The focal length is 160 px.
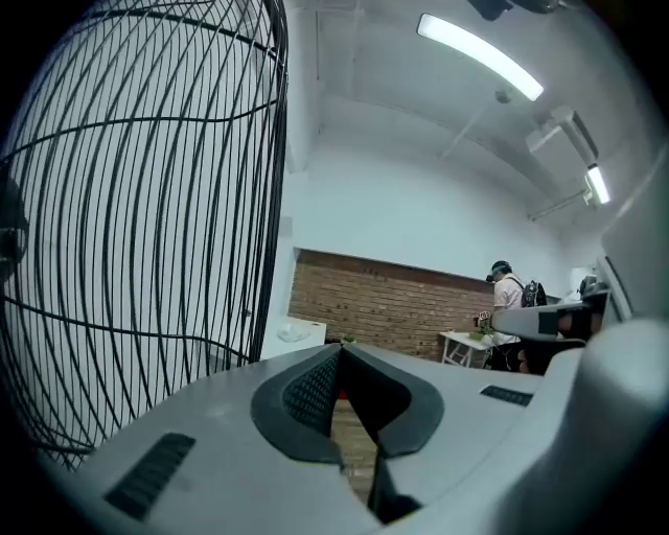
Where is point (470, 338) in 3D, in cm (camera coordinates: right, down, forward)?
(135.4, 70.7, 123.3)

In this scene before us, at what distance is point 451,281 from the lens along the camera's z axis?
1.612 meters

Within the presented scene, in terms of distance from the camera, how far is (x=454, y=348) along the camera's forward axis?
1.299m

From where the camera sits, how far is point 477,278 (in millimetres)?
1477

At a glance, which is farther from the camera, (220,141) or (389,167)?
(389,167)

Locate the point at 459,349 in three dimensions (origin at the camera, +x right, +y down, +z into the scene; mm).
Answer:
(1219, 810, 1234)

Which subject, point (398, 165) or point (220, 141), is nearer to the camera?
point (220, 141)

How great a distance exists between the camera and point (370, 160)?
1.583 metres

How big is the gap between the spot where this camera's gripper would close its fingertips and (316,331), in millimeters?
1027

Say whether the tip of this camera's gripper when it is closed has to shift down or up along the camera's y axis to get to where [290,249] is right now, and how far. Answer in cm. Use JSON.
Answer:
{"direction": "up", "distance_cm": 23.1}

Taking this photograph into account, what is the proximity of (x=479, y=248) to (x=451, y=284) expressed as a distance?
588 mm

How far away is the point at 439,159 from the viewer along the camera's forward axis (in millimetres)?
1650

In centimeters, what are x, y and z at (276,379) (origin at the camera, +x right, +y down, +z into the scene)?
(-2.5, 4.6, 5.5)

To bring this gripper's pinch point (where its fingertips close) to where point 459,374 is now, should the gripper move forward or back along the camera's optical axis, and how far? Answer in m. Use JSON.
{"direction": "back", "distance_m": 0.060}

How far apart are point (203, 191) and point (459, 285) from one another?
236.2cm

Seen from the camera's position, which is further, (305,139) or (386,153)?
(386,153)

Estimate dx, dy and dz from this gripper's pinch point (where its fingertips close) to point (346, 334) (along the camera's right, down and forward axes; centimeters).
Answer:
(9.0, 62.1, 140.9)

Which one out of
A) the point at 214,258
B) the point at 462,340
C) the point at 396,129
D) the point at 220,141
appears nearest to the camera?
the point at 220,141

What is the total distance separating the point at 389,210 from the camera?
1512mm

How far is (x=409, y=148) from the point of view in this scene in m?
1.642

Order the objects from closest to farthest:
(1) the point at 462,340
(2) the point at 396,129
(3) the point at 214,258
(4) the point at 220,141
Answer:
(4) the point at 220,141
(3) the point at 214,258
(1) the point at 462,340
(2) the point at 396,129

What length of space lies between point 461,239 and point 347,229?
132.2 cm

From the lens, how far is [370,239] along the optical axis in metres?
1.470

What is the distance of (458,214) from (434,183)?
47.2cm

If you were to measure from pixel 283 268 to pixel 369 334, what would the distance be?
1073 millimetres

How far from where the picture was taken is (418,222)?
151.2 cm

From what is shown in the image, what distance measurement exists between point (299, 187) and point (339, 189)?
412 millimetres
